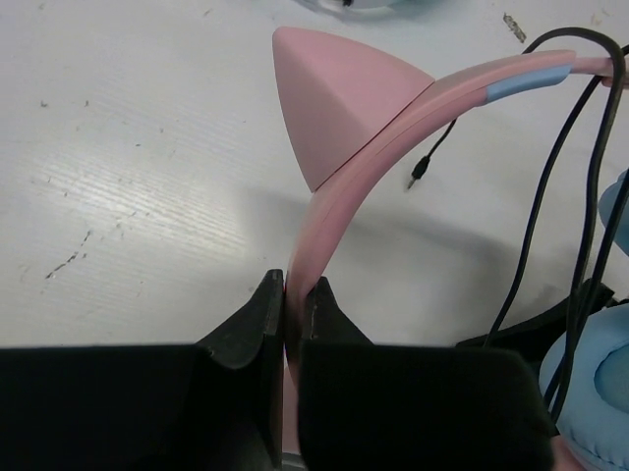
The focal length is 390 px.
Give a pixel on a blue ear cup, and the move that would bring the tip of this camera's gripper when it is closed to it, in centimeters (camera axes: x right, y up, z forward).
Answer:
(590, 392), offset (11.6, -4.5, 0.3)

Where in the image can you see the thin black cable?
(539, 197)

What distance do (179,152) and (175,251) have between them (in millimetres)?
70

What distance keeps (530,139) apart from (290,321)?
13.07 inches

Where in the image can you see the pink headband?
(339, 201)

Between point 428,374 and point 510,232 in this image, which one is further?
point 510,232

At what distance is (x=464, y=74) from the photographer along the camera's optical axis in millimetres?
104

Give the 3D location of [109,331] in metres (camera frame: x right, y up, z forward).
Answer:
(-0.136, -0.061, 0.253)

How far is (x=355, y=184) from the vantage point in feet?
0.360

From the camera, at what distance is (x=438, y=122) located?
0.104 meters

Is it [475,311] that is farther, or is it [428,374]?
[475,311]

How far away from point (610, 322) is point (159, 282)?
0.833 feet

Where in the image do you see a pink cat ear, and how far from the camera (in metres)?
(339, 98), 0.108 metres

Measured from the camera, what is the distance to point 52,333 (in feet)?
0.805

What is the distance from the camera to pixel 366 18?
0.318 m

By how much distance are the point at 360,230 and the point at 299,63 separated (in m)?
0.198

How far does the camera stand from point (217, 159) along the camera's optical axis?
0.279m

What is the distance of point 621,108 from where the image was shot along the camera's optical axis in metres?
0.378

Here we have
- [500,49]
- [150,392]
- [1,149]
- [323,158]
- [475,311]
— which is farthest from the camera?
[500,49]

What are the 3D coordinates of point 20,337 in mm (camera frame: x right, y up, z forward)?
(-186, -62, 241)

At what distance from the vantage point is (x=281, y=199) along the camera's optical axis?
289mm
